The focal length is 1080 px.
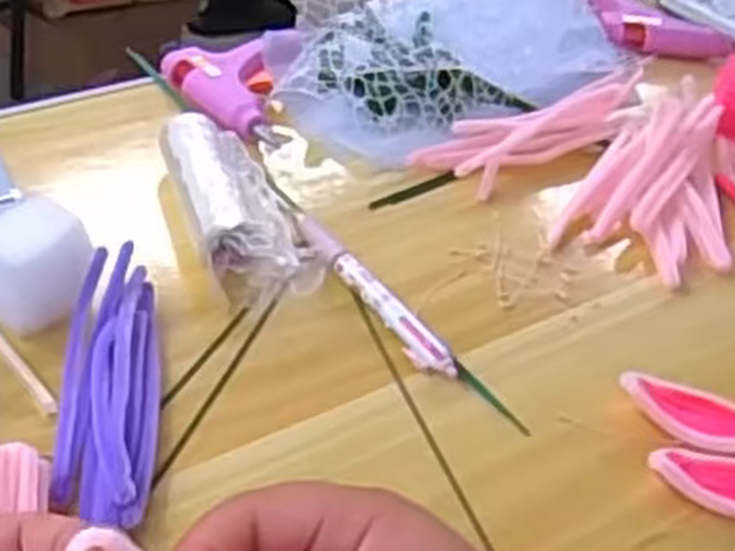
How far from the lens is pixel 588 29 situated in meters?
0.814

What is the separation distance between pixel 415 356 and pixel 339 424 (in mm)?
60

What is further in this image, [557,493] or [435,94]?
[435,94]

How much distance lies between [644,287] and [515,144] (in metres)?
0.129

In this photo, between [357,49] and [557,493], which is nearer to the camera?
[557,493]

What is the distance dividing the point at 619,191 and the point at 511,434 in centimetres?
21.3

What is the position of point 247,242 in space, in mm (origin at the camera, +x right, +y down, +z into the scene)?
(-62, -17, 541)

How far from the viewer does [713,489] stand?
0.499 m

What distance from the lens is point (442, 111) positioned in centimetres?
69.4

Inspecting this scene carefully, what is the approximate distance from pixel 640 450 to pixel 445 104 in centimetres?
27.2

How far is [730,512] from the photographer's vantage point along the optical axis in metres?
0.495

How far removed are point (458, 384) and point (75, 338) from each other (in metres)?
0.185

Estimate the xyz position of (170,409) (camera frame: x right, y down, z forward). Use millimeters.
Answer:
(-91, 61, 491)

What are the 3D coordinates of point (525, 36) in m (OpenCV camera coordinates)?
(0.107, -0.166, 0.755)

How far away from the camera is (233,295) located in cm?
55.4

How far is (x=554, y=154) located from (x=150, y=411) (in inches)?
13.56

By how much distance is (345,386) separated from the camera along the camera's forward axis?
0.524 metres

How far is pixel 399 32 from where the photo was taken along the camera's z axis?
0.737 meters

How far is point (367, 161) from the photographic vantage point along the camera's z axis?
0.670 metres

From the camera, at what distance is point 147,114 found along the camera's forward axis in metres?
0.699
